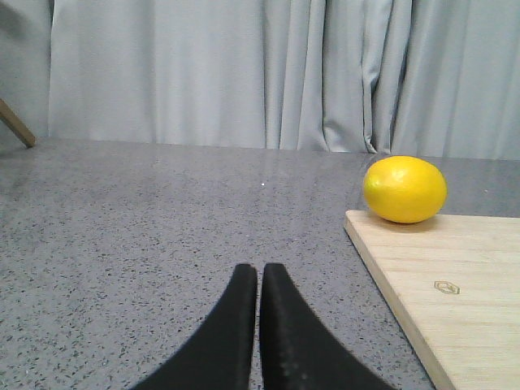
Question: ok so the wooden leg and the lemon, which one is further away from the camera in this shot
Answer: wooden leg

Question: how wide the lemon is, in inches? Just the number.
Answer: 3.0

Question: distance between the wooden leg located at (16, 123) and the lemon located at (405, 189), in inches? Just the number.
Answer: 21.5

